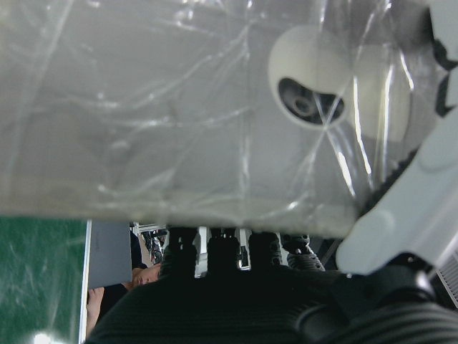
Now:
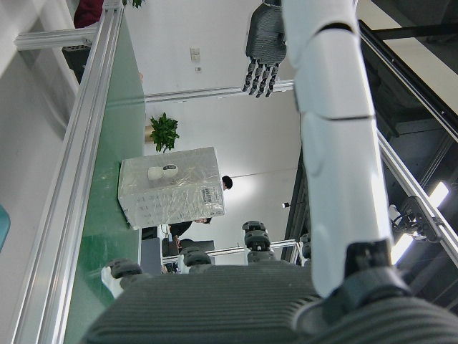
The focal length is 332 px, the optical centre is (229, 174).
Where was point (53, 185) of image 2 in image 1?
out of view
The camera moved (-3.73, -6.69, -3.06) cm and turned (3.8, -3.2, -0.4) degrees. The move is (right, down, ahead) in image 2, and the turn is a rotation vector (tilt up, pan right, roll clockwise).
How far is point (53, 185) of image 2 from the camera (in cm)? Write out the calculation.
Match in image 1: out of view, so can't triangulate
Estimated depth ≈ 49.1 cm
